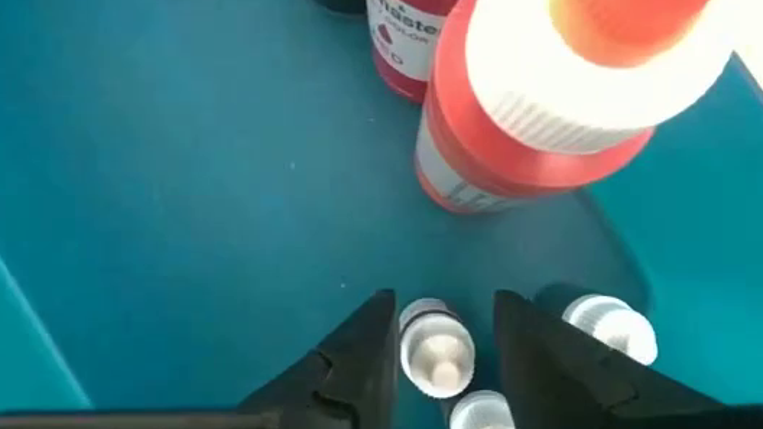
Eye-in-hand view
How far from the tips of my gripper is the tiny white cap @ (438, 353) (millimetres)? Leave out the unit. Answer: 11
